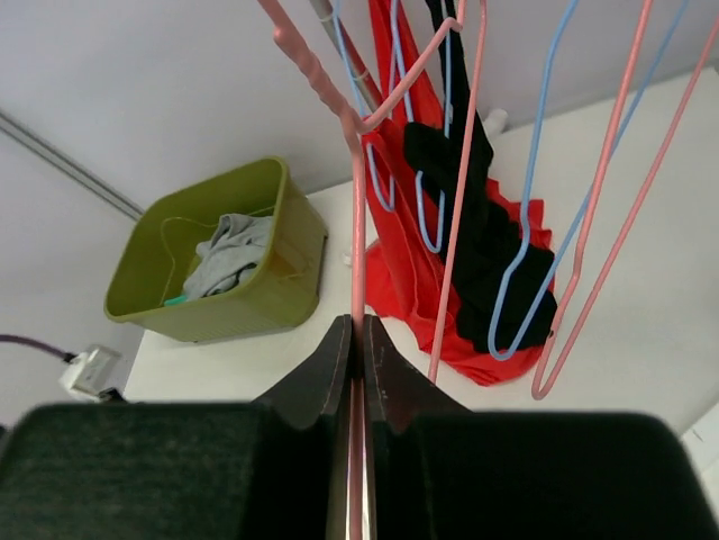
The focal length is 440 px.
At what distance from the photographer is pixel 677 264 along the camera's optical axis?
51.7 cm

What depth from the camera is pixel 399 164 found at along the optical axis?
40.2 cm

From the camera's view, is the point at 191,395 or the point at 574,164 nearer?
the point at 574,164

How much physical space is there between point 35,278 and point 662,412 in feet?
3.42

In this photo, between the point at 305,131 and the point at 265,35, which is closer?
the point at 265,35

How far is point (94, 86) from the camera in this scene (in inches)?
30.40

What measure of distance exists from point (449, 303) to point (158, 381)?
24.36 inches

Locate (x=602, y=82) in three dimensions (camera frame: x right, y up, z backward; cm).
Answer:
(38.3, 30.5, -68.7)

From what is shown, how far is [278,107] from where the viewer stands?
0.78 metres

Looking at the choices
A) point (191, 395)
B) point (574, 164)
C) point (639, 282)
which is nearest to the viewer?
point (639, 282)

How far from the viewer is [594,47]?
64.4cm

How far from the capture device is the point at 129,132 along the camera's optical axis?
33.78 inches

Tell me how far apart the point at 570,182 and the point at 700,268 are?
0.21 m

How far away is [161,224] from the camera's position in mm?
898

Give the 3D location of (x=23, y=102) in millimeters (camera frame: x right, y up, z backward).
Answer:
(-638, 325, -819)

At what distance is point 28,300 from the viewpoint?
2.740 feet

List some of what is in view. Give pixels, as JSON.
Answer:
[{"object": "pink hanger", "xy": [357, 225]}]

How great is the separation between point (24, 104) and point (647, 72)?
107.9 centimetres
